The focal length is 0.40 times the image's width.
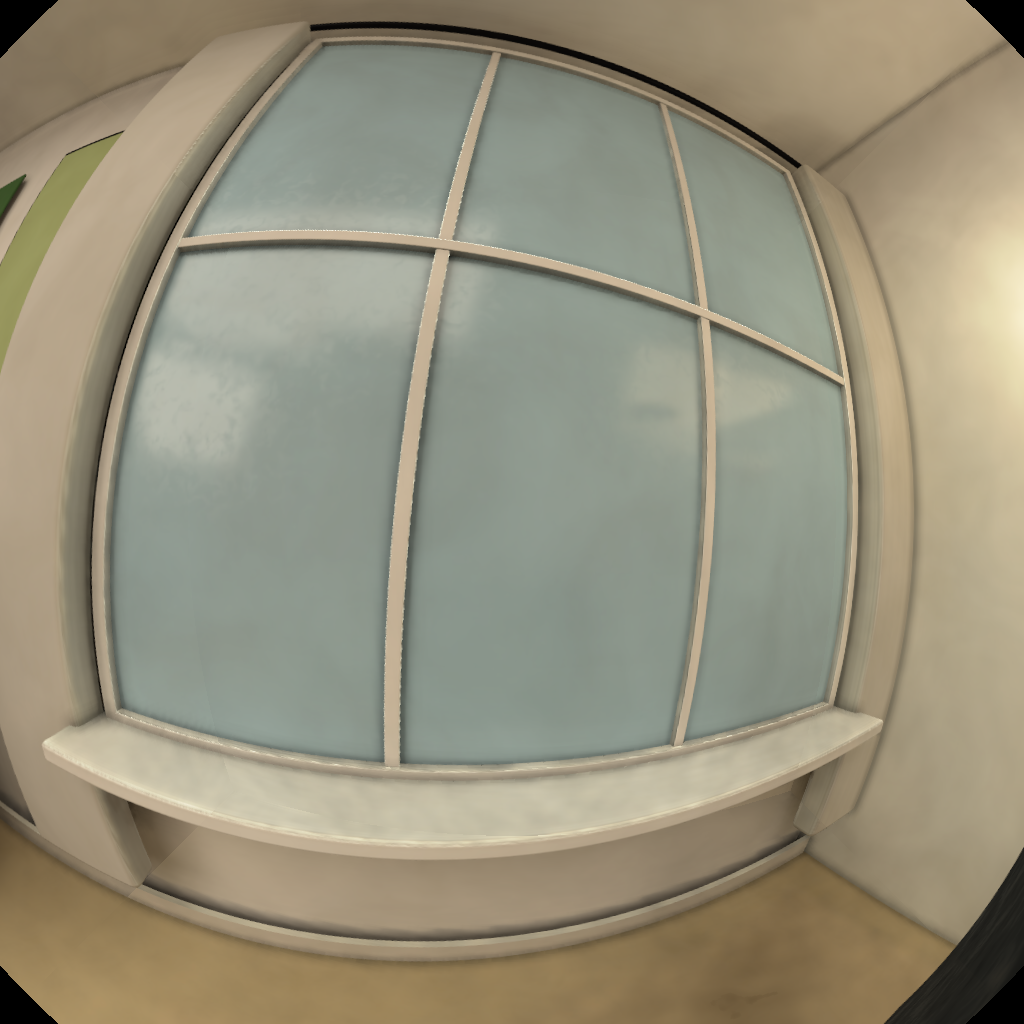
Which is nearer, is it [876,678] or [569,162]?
[569,162]

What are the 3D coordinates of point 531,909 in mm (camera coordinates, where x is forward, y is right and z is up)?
(690, 49, -995)

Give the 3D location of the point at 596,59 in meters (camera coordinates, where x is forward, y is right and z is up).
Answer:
(0.697, 0.262, 1.403)

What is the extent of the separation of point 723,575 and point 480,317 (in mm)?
647

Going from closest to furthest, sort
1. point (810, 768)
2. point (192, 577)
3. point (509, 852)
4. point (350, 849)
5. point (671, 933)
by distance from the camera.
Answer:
point (350, 849), point (509, 852), point (192, 577), point (810, 768), point (671, 933)

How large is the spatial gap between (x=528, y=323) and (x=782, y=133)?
1564mm

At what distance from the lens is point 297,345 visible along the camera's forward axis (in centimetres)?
55.8

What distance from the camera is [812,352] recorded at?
832 mm

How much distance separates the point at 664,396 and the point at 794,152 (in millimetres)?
1543

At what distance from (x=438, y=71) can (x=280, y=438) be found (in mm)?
1069

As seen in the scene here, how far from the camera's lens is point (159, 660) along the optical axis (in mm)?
480

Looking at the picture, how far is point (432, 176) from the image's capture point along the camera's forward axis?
0.617 meters

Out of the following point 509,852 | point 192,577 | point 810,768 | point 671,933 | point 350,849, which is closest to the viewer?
point 350,849

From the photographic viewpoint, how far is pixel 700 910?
72.0 cm

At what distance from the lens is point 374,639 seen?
573mm

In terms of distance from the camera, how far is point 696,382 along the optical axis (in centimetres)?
72.3

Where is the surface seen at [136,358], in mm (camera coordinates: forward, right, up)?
(471, -656, 268)

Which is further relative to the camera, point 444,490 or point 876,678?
point 876,678

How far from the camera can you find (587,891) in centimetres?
72.5

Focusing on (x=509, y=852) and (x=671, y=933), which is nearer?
(x=509, y=852)

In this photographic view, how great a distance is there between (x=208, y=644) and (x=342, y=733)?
0.259 meters

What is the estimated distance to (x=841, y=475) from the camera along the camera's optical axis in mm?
835

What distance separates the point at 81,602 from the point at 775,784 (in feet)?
4.215
